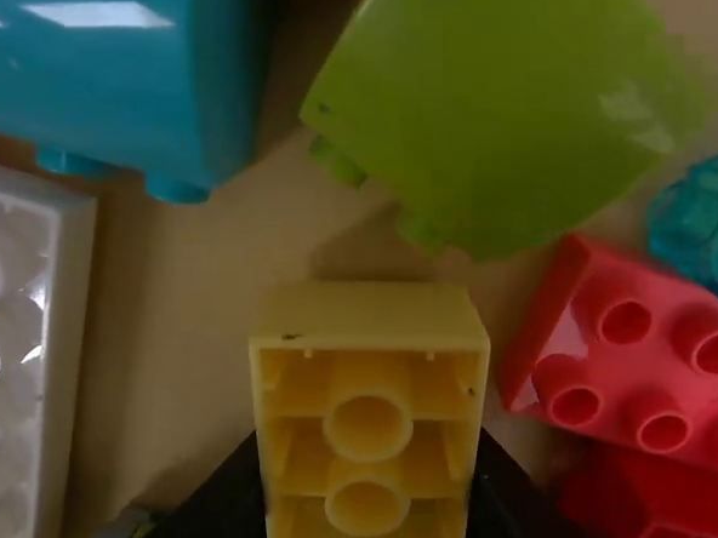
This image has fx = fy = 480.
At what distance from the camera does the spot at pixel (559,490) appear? Roughly 10.2 cm.
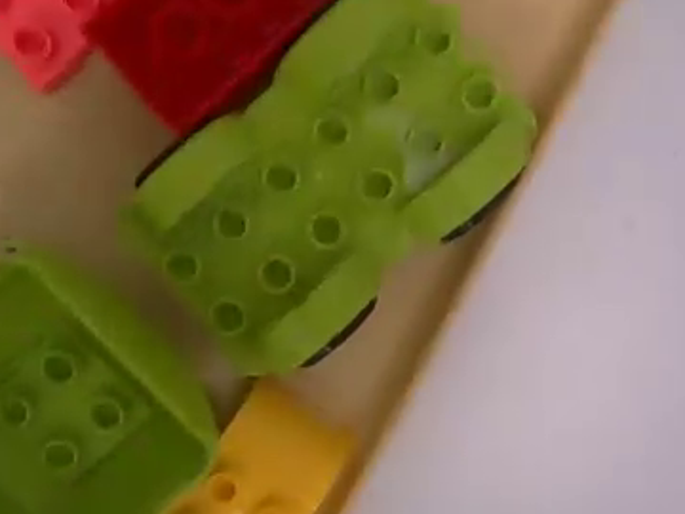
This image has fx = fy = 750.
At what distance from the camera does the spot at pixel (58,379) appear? Roughly 18.6 cm.
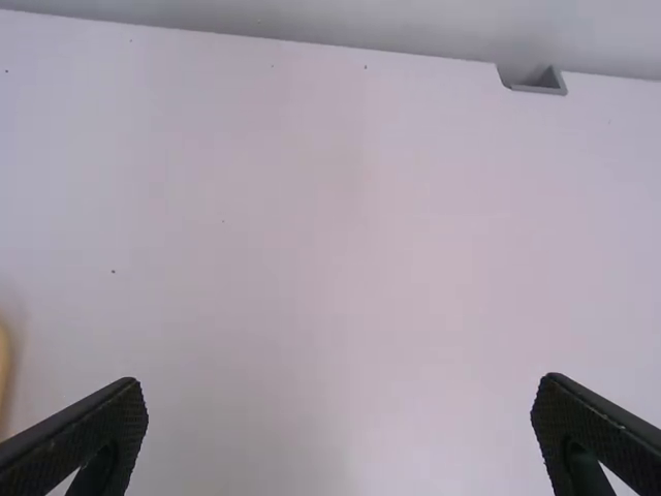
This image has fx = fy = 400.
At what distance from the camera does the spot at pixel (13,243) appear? Roughly 20.7 cm.
